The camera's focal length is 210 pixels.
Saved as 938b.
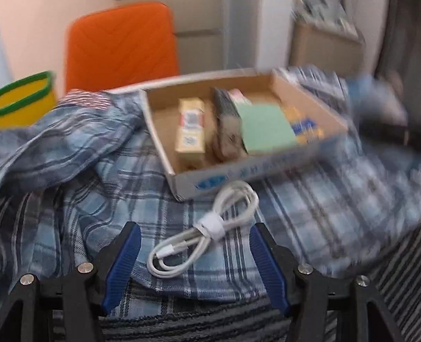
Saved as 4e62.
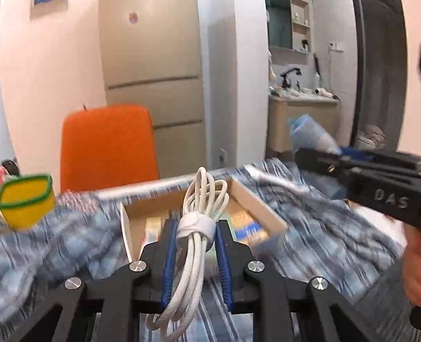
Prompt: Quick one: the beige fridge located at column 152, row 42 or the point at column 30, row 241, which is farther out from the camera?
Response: The beige fridge located at column 152, row 42

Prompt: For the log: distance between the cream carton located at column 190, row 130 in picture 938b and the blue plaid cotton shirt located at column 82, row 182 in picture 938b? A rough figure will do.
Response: 0.12 m

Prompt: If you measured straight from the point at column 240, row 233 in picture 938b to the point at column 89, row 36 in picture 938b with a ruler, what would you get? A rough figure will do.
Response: 0.64 m

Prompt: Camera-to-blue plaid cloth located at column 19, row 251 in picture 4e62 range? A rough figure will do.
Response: 0.17 m

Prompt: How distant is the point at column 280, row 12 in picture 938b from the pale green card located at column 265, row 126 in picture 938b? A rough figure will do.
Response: 1.18 m

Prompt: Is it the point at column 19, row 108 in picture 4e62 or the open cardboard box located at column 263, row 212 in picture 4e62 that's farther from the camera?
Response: The point at column 19, row 108 in picture 4e62

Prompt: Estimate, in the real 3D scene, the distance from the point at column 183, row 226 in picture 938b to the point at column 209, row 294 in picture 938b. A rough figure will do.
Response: 0.07 m

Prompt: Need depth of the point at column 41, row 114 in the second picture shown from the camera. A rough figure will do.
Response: 1.17 m

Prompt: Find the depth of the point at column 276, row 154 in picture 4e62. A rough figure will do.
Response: 1.97 m

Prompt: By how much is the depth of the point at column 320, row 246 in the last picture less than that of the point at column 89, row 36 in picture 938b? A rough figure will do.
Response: 0.14 m

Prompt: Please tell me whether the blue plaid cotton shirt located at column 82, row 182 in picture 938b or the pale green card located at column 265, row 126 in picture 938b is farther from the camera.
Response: The pale green card

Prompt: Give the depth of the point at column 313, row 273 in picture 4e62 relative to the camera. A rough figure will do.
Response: 0.27 m

